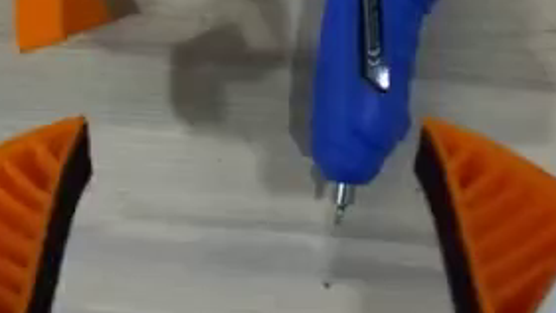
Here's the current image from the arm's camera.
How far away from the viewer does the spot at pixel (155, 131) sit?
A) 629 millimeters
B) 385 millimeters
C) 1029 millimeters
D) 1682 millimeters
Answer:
B
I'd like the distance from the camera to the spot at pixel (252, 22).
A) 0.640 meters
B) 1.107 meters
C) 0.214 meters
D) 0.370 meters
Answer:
D
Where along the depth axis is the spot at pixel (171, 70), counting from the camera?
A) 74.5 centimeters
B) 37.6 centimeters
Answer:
B
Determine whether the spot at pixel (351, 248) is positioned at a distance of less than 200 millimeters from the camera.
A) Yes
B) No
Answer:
B
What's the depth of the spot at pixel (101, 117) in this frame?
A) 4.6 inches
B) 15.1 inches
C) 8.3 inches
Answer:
B
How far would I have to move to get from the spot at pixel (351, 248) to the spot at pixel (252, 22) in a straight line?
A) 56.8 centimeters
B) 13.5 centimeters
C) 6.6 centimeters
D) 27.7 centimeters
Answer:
B
